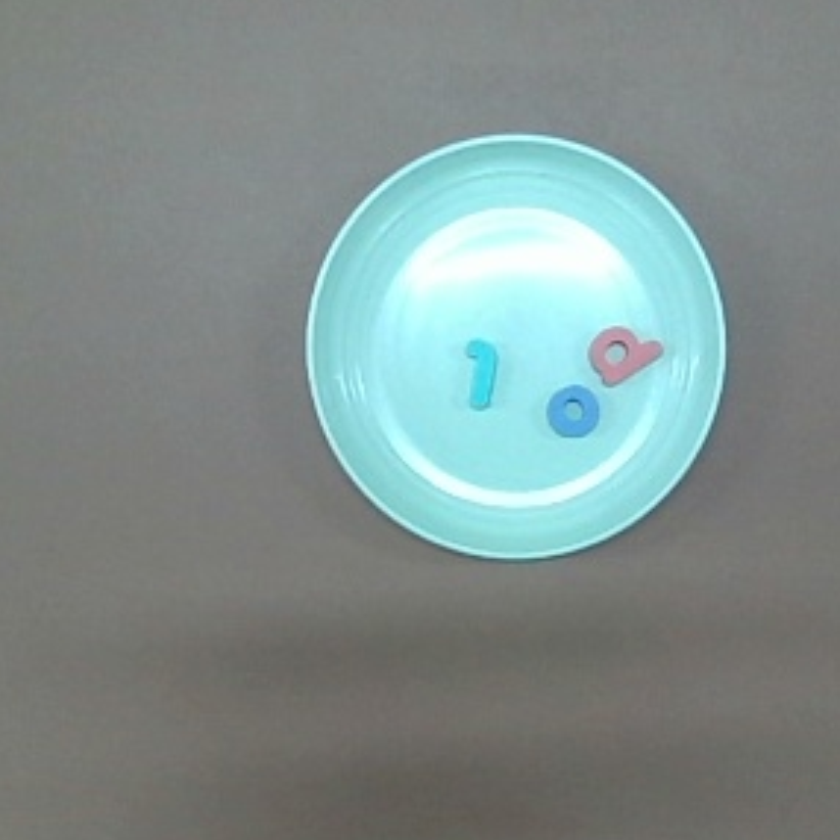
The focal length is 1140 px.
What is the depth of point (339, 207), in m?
0.551
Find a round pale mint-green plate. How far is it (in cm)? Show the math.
Position in the image: (477, 271)
Opposite edges: (516, 136), (516, 556)
Apparent size = 556 - 136 = 420 px
Real size: about 19.8 cm
Depth = focal length * real size / apparent size = 1140 * 19.8 / 420 = 53.7 cm
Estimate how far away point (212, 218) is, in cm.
55.2
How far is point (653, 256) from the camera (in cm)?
54.4
